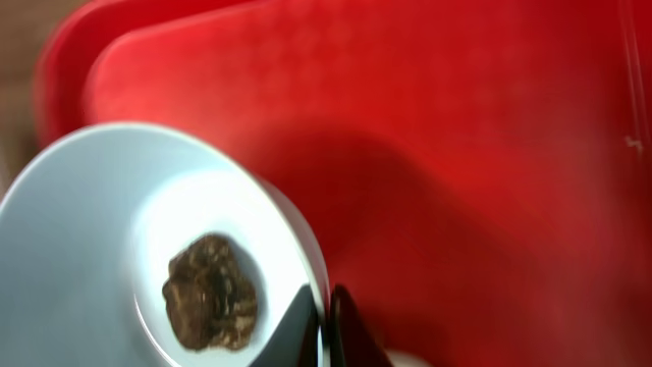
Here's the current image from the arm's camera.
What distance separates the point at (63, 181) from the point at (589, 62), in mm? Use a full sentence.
The direct distance between the point at (63, 181) and the point at (589, 62) works out to 224 millimetres.
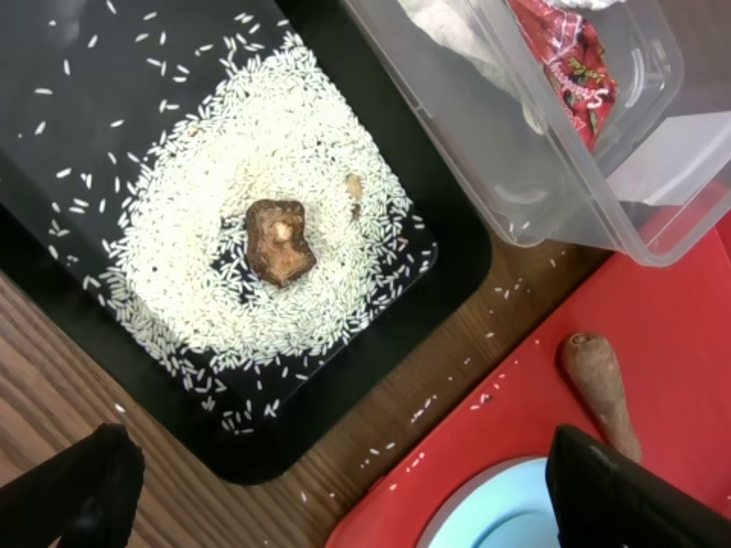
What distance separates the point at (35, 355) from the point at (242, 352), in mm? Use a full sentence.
The direct distance between the point at (35, 355) and the point at (242, 352) works out to 100 millimetres.
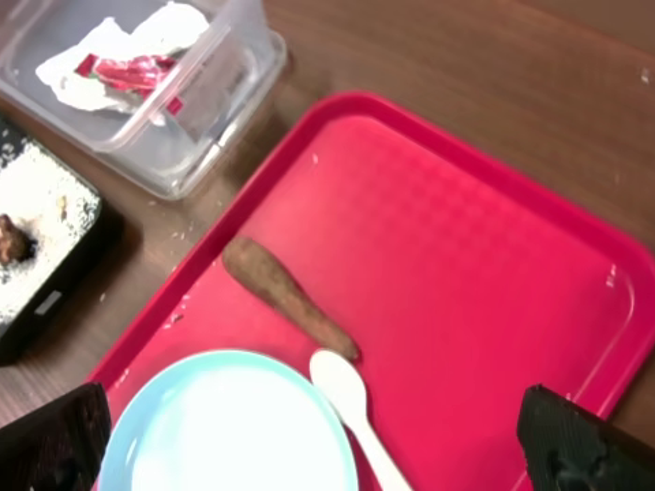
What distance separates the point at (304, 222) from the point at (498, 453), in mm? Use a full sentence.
The direct distance between the point at (304, 222) and the point at (498, 453) works out to 214 millimetres.
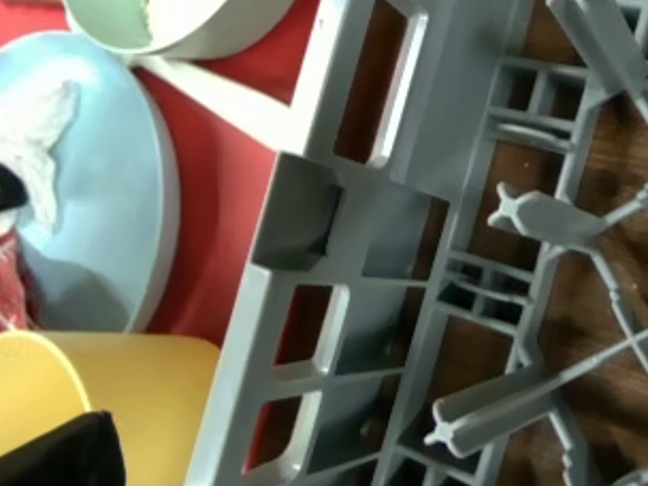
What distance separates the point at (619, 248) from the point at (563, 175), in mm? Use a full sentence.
The direct distance between the point at (619, 248) and the point at (563, 175) works out to 32 millimetres.
